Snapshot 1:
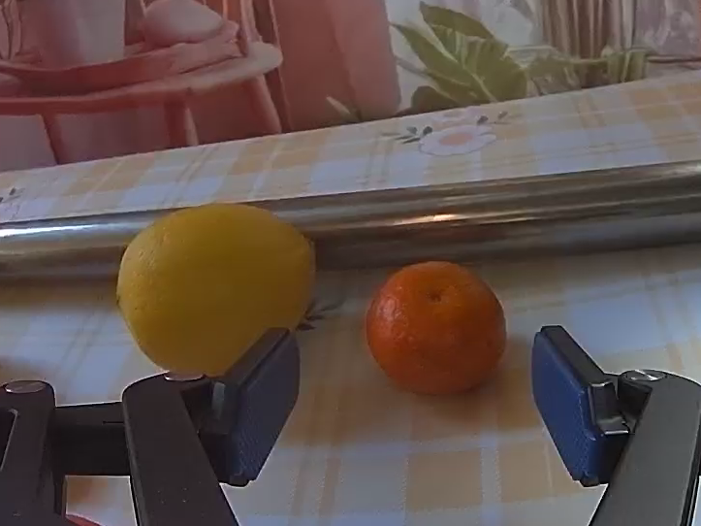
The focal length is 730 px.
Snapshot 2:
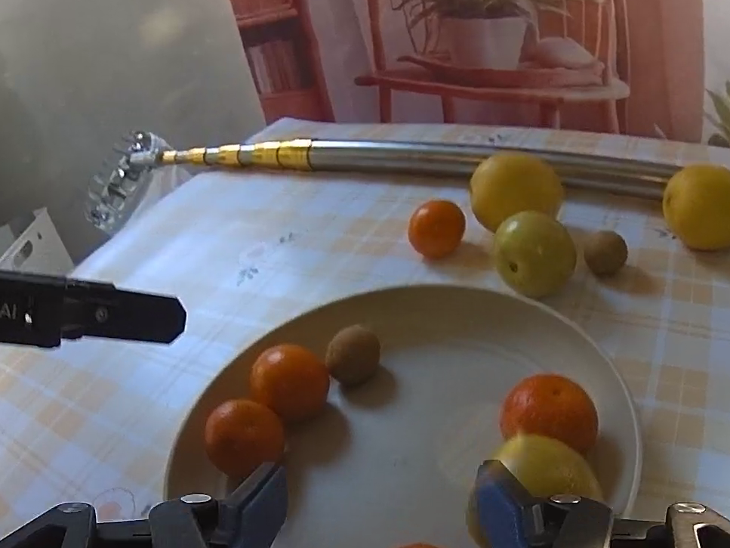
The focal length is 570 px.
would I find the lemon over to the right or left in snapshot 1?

left

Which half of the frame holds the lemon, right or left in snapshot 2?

right

